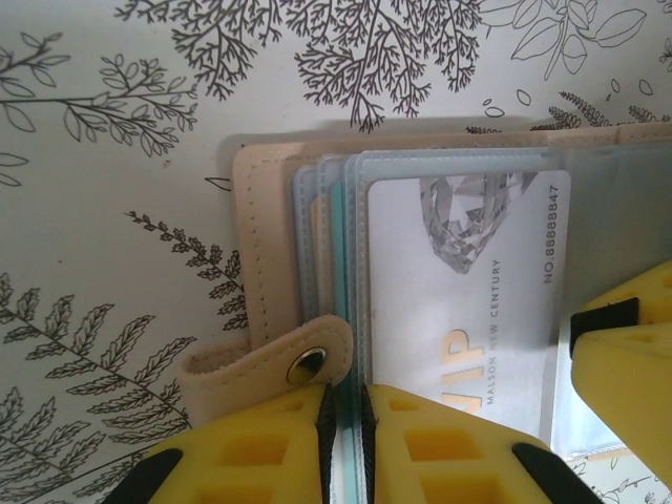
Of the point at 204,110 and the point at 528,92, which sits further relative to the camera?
the point at 528,92

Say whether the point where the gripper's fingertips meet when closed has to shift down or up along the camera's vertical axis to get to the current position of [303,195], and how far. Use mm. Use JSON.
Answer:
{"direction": "up", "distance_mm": 46}

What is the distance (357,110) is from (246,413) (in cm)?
6.7

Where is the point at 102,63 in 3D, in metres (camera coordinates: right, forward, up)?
(-0.043, 0.073, 0.034)

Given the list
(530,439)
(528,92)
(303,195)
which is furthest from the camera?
(528,92)

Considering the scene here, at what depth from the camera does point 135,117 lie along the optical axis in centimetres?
7.7

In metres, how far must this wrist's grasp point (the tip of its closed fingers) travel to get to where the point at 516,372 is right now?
0.048

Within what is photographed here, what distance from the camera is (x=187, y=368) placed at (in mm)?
85

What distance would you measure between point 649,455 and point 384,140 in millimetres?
85

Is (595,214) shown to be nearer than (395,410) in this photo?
No

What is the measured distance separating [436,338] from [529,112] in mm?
66

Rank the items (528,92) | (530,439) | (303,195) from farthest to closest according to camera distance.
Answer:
(528,92) → (303,195) → (530,439)

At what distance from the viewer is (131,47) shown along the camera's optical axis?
0.074 m

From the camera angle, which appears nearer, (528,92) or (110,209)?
(110,209)

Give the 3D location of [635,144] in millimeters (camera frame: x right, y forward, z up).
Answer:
(87, 118, 32)

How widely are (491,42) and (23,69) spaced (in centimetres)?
10.0

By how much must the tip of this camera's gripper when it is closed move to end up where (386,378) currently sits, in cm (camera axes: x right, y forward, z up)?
(0.9, 0.2, 0.5)

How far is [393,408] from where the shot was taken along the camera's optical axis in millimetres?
76

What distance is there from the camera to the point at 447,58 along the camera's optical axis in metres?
0.098

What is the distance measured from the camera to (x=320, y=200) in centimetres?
8.4

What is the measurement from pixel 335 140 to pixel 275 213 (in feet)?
0.071

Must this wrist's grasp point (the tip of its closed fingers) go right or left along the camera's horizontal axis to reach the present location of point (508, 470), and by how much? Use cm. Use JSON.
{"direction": "right", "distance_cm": 2.2}

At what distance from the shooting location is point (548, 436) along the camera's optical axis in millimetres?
119

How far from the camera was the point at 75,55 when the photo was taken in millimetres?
72

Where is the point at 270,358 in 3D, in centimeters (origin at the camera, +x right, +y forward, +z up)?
(-1.4, 8.0, -2.1)

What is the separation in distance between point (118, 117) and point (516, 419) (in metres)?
0.121

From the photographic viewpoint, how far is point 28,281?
0.248 feet
